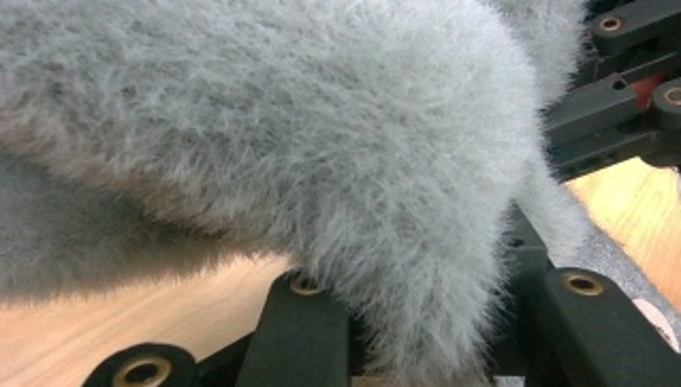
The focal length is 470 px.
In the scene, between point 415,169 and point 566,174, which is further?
point 566,174

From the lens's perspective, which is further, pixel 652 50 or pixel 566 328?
pixel 652 50

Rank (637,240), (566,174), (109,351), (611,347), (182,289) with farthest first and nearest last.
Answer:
(637,240)
(182,289)
(109,351)
(566,174)
(611,347)

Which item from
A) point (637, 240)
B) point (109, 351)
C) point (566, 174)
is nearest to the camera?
point (566, 174)

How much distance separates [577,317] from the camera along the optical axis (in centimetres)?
6.2

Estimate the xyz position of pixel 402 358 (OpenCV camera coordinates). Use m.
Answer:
(0.010, 0.026, 0.072)

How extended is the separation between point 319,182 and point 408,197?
0.014 meters

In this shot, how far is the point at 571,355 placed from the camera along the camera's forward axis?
0.191ft

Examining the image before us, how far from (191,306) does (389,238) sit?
7.99 inches

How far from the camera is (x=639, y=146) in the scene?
108 mm

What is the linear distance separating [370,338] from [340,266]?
1.2 centimetres

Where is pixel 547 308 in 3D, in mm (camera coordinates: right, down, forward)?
(31, 18, 68)

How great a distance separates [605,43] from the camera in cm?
11.9

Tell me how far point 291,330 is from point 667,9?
12.2cm

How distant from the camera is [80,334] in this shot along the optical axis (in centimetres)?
22.9

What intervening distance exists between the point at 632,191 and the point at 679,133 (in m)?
0.327

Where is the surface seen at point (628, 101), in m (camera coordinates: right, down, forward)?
(0.066, -0.021, 0.101)

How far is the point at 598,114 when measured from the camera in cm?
10.5

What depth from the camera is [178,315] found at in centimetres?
24.4

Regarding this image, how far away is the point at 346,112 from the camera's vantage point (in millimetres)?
70

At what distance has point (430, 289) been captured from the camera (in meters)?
0.070
